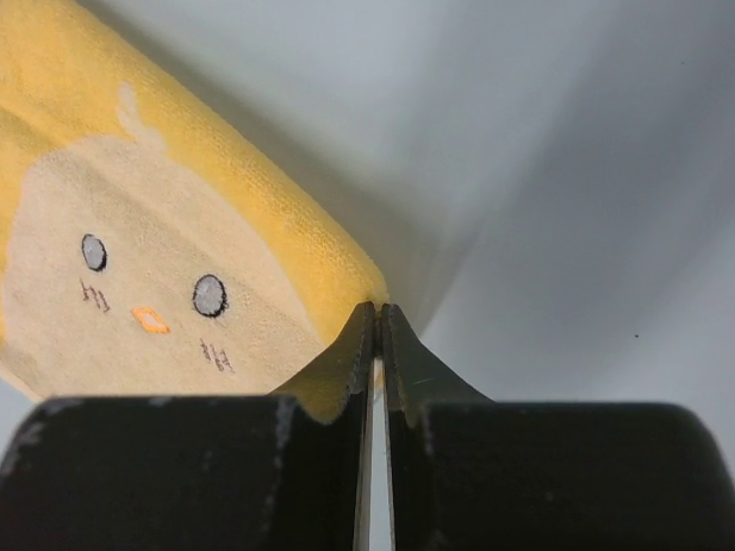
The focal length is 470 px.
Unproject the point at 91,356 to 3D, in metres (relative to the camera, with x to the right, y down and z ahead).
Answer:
(-0.144, 0.042, 0.243)

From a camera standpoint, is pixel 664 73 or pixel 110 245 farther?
pixel 110 245

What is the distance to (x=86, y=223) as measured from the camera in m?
0.224

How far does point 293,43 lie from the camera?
0.565ft

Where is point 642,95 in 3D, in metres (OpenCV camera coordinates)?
(0.080, -0.052, 0.132)

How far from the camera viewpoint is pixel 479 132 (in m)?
0.154

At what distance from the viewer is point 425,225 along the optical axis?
0.170m

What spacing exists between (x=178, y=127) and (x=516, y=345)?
15.6 cm

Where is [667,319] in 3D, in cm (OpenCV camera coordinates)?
(9.6, 1.4, 14.5)

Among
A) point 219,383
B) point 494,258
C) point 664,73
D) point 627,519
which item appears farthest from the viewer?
point 219,383

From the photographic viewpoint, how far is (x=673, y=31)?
0.412 feet

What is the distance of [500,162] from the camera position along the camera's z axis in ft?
0.503

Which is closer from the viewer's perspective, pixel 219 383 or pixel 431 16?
pixel 431 16

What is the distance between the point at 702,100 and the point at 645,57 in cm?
2.0

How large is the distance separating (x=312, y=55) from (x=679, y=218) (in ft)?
0.441

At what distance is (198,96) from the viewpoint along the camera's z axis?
0.197m

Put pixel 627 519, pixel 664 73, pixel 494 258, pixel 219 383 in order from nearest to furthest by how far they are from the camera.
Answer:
pixel 627 519, pixel 664 73, pixel 494 258, pixel 219 383

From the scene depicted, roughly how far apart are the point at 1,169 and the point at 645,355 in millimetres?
303

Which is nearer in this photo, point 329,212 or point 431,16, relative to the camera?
point 431,16

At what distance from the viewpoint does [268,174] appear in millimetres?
181

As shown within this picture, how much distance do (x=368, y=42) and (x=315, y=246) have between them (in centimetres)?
7.4

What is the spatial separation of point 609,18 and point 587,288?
81mm

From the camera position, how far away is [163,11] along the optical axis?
192 mm
